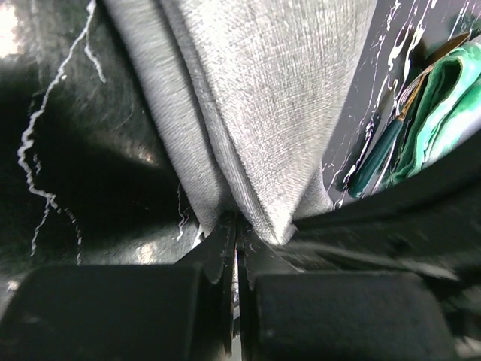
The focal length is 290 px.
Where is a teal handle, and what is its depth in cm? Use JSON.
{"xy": [379, 152], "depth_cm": 27.6}
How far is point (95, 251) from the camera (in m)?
0.106
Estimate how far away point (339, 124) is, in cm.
21.1
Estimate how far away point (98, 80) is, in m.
0.083
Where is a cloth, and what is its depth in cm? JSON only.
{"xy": [259, 69], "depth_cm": 9.9}
